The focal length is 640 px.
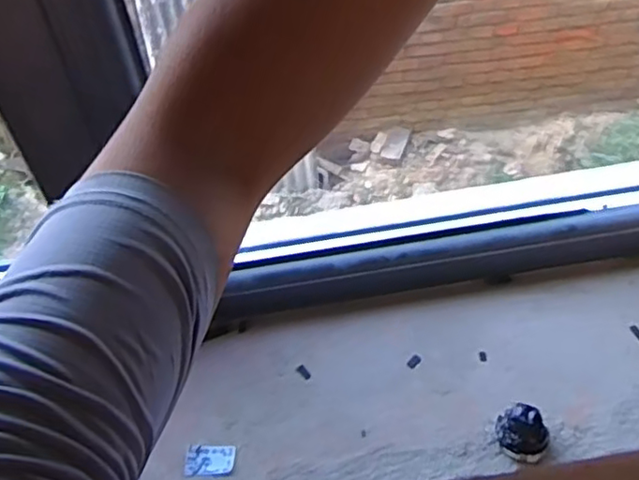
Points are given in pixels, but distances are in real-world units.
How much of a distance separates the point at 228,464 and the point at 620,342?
455 mm

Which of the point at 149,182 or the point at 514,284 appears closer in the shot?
the point at 149,182

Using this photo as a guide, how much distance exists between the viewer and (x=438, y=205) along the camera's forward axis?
880 mm

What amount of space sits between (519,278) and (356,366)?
240 mm

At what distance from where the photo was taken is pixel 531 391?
0.68 m

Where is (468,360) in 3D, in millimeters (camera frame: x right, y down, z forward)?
(166, 134, 711)

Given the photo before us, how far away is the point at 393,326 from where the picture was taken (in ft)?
2.45

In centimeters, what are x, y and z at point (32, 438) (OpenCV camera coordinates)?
(-9.7, 6.7, 21.5)

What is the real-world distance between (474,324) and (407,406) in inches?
5.35

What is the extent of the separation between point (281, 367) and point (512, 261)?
0.30m

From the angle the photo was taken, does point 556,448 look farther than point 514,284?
No

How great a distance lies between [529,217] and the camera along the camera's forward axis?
752mm

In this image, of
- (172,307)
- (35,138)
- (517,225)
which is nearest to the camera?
(172,307)

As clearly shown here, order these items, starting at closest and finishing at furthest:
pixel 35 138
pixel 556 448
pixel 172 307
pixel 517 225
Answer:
pixel 172 307, pixel 35 138, pixel 556 448, pixel 517 225

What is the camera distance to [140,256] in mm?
261

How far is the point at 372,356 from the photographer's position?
0.72m

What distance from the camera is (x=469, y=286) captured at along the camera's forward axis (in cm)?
78.7

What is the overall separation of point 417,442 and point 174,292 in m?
0.45

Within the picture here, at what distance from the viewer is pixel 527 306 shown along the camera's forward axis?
0.77m

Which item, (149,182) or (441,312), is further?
(441,312)

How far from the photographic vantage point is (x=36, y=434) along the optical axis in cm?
21.6

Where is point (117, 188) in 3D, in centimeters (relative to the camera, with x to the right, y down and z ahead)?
(-8.9, -2.2, 27.9)

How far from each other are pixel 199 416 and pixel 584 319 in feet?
1.50
